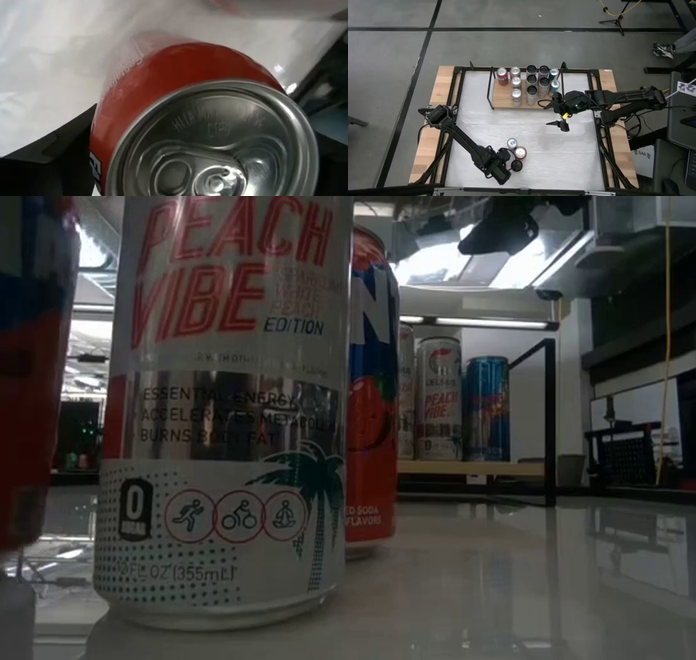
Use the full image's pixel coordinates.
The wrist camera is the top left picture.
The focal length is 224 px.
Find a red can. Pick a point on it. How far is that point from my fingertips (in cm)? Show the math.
Where the fingertips would meet: pixel (172, 112), depth ≈ 11.0 cm
Red can: pixel (191, 119), depth ≈ 6.1 cm
Forward = object depth - fingertip depth = 6.1 - 11.0 = -4.9 cm
Right of the fingertips ≈ 0.1 cm
Down from the fingertips ≈ -0.7 cm
Total distance = √(forward² + right² + down²) = √((-4.9)² + 0.1² + (-0.7)²) = 5.0 cm
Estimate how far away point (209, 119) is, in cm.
6.2
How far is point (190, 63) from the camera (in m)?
0.065
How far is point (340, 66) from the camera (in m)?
0.173
